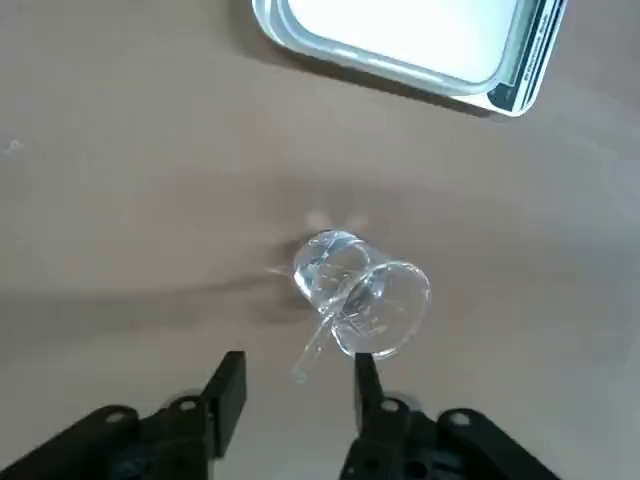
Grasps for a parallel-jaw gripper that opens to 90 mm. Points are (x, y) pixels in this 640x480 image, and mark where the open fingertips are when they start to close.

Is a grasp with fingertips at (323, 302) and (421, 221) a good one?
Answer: No

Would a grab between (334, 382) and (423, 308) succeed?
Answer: No

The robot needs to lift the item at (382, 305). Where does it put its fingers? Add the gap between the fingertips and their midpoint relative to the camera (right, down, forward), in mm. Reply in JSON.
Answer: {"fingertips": [[326, 350], [391, 241]], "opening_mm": 90, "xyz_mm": [26, 36, 273]}

